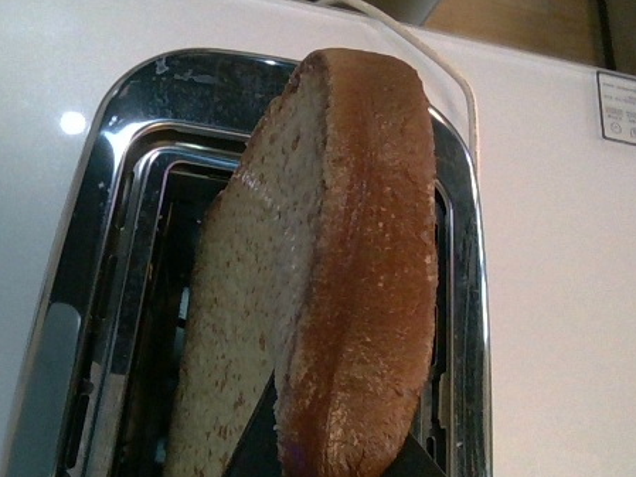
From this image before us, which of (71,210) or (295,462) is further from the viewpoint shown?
(71,210)

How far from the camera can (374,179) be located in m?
0.08

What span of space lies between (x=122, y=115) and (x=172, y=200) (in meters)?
0.04

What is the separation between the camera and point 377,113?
88mm

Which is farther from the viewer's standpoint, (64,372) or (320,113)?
(64,372)

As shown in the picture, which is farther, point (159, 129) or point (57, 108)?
point (57, 108)

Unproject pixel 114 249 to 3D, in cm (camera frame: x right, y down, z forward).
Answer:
(-6.8, 0.4, 18.4)

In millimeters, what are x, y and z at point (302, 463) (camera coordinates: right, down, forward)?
(-2, 27, 67)

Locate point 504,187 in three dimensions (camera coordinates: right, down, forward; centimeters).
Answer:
(15.0, -4.1, 46.9)

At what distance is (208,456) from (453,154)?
15.0 cm

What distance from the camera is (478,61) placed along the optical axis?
50.6 centimetres

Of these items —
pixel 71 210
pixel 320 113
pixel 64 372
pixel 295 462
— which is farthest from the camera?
pixel 71 210

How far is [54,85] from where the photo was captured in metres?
0.40

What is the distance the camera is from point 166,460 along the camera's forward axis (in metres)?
0.17

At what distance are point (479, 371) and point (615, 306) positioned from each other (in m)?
0.31

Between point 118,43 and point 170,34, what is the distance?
0.04 meters

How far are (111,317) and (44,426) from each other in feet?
0.12

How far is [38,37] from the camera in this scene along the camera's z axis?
1.352 feet

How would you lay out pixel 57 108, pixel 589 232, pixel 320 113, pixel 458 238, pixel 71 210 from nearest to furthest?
pixel 320 113 < pixel 71 210 < pixel 458 238 < pixel 57 108 < pixel 589 232

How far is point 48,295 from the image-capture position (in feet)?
0.57

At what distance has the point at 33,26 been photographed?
16.31 inches

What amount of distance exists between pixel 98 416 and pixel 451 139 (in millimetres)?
165

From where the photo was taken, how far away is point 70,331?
0.17 metres
